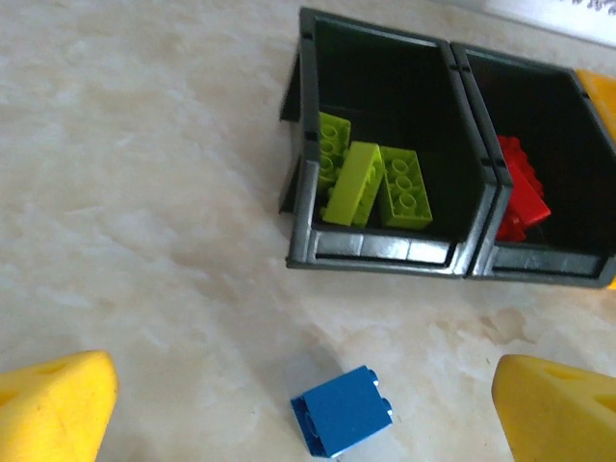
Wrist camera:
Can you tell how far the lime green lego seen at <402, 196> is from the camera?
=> approximately 11.0 inches
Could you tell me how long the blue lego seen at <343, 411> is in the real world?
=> approximately 1.8 inches
